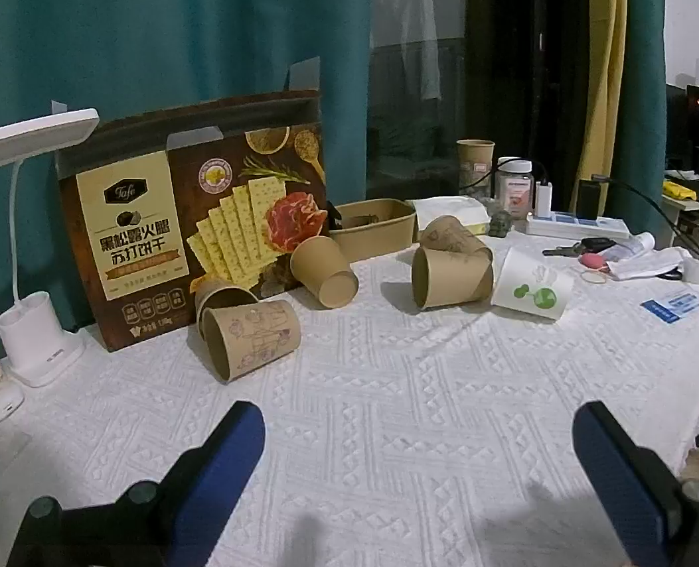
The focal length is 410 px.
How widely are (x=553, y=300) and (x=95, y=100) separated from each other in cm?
62.0

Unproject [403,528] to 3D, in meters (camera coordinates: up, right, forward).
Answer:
(-0.163, 0.031, 0.235)

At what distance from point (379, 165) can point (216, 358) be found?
0.980m

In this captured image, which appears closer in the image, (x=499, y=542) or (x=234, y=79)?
(x=499, y=542)

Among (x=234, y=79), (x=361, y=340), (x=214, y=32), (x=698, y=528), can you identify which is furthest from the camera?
(x=234, y=79)

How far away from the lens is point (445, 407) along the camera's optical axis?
336mm

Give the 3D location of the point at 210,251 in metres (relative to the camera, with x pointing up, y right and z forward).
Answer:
(0.039, -0.171, 0.478)

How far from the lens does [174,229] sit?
443 mm

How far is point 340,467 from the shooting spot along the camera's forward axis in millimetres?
290

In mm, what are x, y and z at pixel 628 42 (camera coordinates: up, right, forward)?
(703, 752, 802)

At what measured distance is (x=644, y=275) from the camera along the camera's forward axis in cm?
49.1

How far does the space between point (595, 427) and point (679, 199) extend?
4.266 feet

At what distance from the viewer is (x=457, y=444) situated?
0.297 metres

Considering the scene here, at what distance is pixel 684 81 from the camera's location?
4.461 ft

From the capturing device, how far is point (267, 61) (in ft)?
1.757

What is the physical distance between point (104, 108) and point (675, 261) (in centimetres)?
86.3

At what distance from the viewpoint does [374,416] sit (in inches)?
13.23

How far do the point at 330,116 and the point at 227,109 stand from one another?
0.204 metres

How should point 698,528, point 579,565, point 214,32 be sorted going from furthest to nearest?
point 214,32, point 579,565, point 698,528

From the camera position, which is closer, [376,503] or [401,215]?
[376,503]

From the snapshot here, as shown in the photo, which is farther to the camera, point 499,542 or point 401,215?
point 401,215

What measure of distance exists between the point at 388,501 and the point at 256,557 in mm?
102

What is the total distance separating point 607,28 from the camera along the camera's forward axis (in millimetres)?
763
